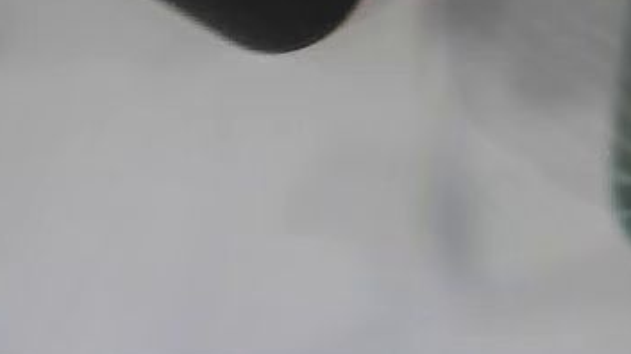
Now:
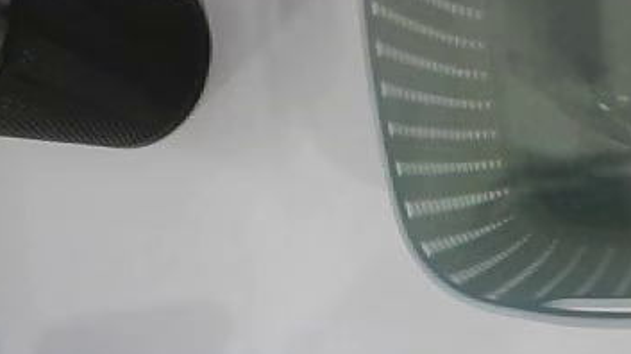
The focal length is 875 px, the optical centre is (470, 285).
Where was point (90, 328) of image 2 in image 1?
[150, 231]
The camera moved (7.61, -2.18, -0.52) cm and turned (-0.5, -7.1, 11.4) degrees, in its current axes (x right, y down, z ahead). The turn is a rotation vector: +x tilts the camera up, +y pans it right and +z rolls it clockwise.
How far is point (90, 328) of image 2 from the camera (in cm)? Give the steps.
In image 1: (150, 231)
Lens distortion: small
Without the rotation = (150, 231) rotated by (0.5, 7.1, -11.4) degrees = (263, 277)
Shift in x = 263 − 90 = 173 px
Pixels from centre = 263 − 470 = -207 px
Depth = (focal length × move right − pixels from centre × move ahead) / shift = (875 × 7.61 − (-207) × (-0.52)) / 173 = (6658.75 − 107.64) / 173 = 6551.11 / 173 = 37.9 cm
